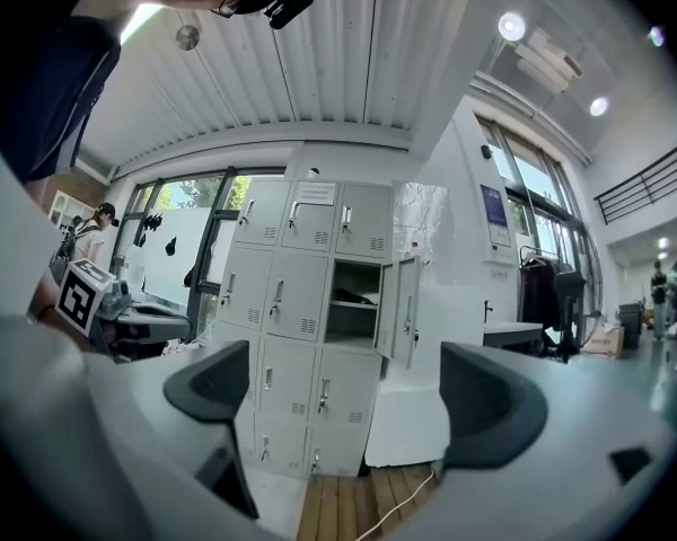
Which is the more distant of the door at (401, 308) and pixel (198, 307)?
Pixel (198, 307).
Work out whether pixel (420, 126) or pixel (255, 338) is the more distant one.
Pixel (420, 126).
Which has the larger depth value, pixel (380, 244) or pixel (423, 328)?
Pixel (380, 244).
